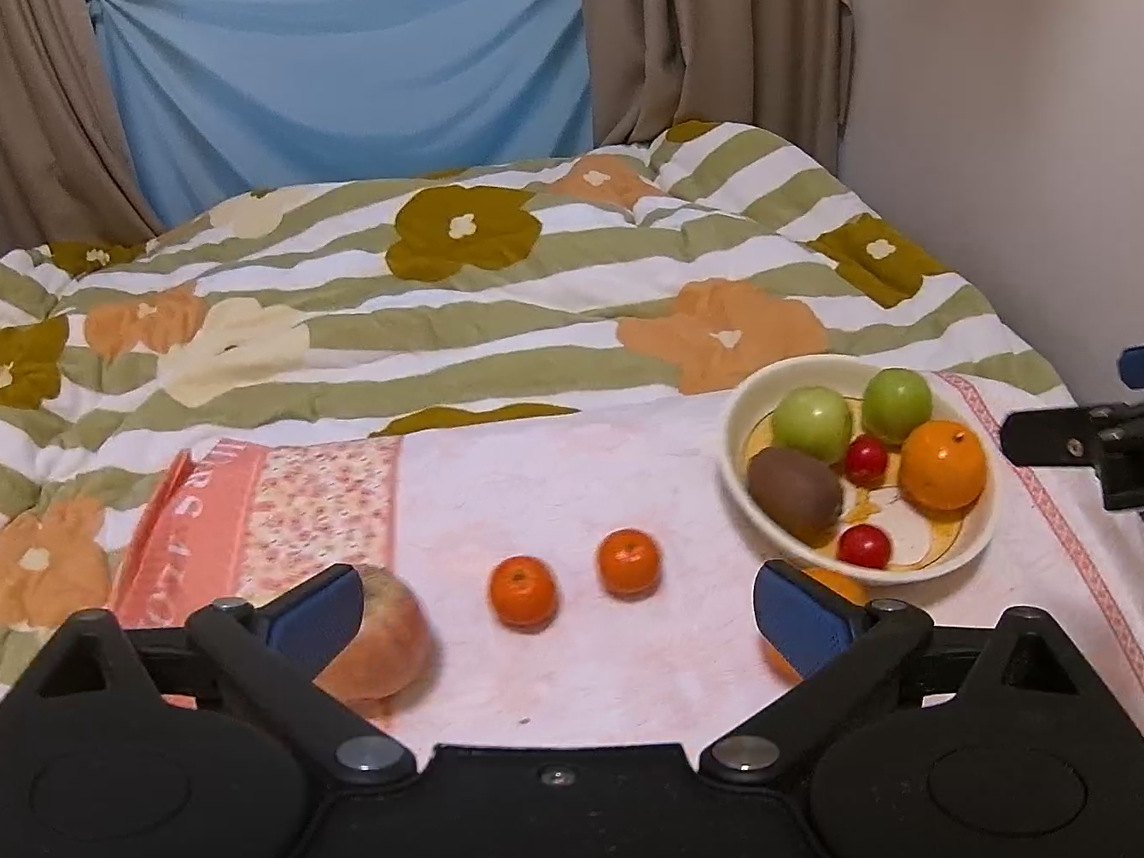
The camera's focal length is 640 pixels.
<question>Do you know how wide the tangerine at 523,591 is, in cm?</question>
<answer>About 3.7 cm, judging by the image.</answer>
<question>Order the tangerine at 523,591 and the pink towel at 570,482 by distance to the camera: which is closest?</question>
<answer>Closer: the tangerine</answer>
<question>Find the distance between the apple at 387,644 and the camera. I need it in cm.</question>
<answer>Depth: 27.6 cm.</answer>
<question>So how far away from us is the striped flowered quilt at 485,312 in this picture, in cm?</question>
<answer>Estimated at 86.1 cm.</answer>
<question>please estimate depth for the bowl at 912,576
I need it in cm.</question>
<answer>Roughly 30.1 cm from the viewpoint.</answer>
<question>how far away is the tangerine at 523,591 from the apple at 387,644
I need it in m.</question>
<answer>Approximately 0.080 m.</answer>
